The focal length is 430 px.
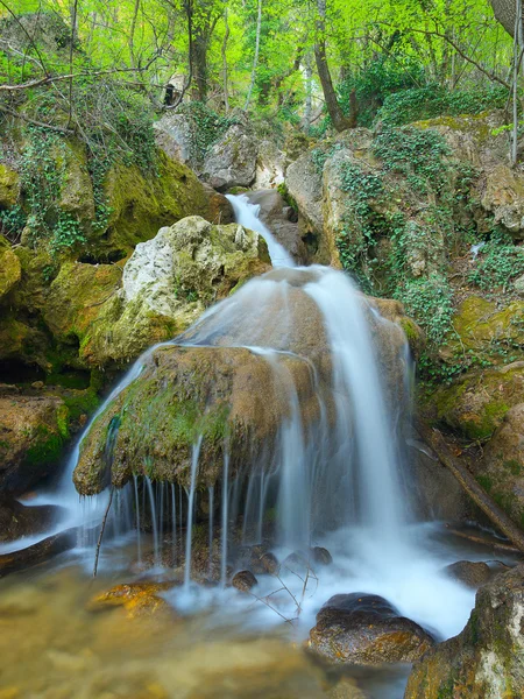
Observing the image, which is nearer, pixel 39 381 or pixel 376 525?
pixel 376 525

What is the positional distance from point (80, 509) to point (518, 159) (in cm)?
973

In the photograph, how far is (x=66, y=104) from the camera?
7840mm

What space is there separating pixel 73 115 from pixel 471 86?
12408 millimetres

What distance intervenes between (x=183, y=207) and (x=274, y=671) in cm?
872

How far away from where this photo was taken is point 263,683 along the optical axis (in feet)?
9.36

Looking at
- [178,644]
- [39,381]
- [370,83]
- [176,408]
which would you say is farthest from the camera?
[370,83]

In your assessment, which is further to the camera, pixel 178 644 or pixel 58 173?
pixel 58 173

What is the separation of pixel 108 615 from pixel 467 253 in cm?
767

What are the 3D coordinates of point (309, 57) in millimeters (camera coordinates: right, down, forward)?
(2450, -15153, 22328)

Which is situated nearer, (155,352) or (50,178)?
(155,352)

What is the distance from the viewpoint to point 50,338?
23.2 feet

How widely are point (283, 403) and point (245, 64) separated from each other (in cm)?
2330

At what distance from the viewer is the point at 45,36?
358 inches

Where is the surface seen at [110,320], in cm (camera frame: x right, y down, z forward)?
(-221, -42, 626)

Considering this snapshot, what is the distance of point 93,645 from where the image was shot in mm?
3162

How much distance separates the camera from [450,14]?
11188mm

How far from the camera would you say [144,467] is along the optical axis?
3766mm

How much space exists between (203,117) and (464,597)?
16.9 meters

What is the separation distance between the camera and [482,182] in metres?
8.12

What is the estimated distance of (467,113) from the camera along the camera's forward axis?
10523mm

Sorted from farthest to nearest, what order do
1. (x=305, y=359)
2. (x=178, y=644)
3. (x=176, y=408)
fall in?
(x=305, y=359) > (x=176, y=408) > (x=178, y=644)

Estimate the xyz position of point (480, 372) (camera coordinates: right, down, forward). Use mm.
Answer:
(3052, 317, 6008)
